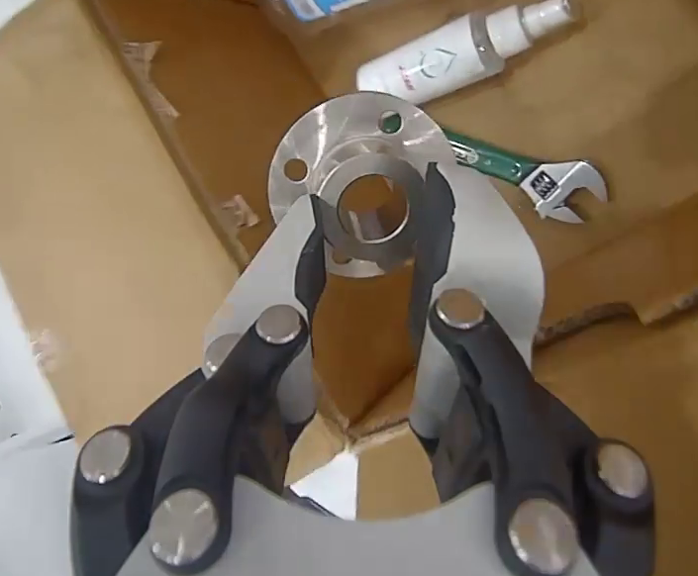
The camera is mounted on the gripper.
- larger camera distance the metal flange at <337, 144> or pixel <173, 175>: pixel <173, 175>
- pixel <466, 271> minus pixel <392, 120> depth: -1 inch
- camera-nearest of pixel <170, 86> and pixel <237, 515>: pixel <237, 515>
